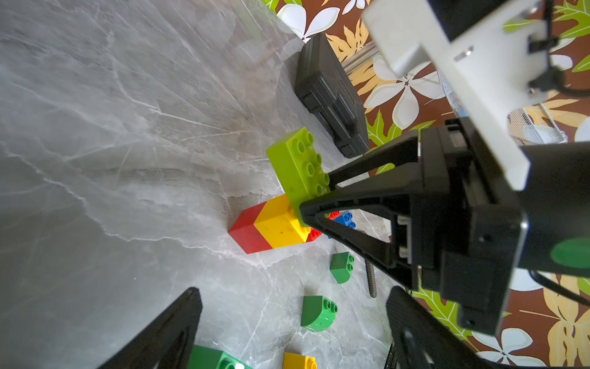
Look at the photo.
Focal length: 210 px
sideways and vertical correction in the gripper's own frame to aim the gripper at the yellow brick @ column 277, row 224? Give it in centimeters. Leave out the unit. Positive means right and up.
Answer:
[-1.3, -2.1]
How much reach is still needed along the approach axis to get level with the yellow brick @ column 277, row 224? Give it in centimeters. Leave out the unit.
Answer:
7.9
